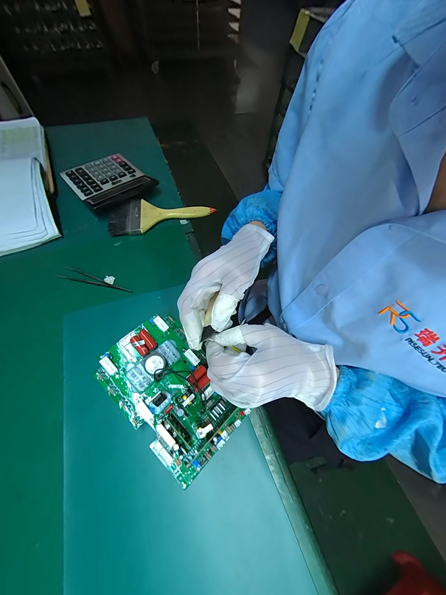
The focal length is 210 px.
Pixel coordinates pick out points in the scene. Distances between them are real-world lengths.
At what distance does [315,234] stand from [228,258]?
0.091 metres

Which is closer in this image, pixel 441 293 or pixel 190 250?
pixel 441 293

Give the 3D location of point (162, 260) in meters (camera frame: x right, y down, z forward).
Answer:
(-0.114, -0.069, 0.407)

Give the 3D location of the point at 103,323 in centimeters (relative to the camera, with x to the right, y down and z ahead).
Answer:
(-18.3, 4.0, 32.8)

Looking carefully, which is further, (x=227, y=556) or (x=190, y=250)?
(x=190, y=250)

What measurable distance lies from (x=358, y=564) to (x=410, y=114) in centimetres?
119.5

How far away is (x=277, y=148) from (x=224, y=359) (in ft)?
0.983

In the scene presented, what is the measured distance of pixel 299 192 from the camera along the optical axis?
0.753 ft

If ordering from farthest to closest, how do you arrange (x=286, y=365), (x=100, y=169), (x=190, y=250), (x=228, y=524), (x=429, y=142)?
(x=100, y=169) > (x=190, y=250) > (x=228, y=524) > (x=286, y=365) > (x=429, y=142)

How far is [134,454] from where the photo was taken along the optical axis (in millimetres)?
262

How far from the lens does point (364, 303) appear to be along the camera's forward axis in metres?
0.187

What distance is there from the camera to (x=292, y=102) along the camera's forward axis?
0.847 feet

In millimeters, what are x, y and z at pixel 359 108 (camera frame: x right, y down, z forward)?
(116, -160, 181)

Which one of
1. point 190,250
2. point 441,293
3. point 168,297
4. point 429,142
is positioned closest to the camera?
point 429,142

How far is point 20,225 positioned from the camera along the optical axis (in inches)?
14.79

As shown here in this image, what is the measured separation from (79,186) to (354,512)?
4.378 feet

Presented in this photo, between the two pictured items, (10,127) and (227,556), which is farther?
(10,127)

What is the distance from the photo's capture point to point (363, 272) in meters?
0.179

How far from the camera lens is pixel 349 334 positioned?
0.201 m

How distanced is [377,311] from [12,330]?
548mm

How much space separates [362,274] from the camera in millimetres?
180

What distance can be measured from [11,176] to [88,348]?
367 mm

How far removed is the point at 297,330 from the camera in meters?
0.253
